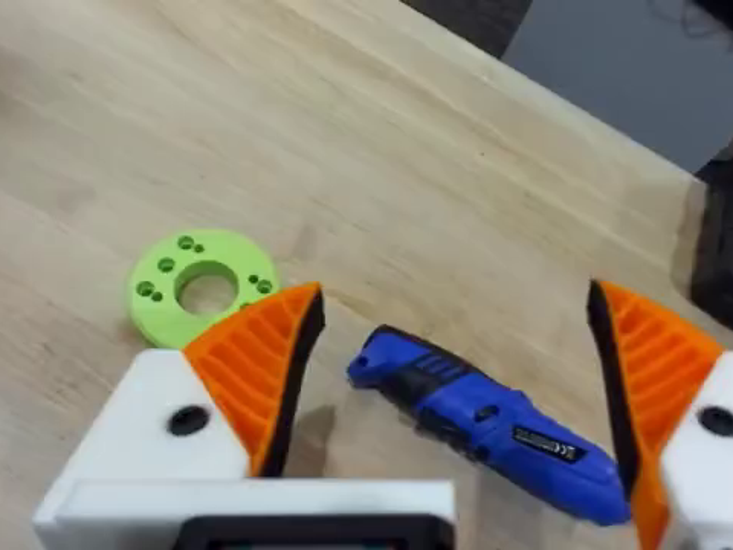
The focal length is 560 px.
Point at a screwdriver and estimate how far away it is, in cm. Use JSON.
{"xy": [484, 425], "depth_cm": 34.7}
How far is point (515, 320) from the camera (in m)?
0.434
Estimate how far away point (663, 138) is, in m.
1.519
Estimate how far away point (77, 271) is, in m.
0.353
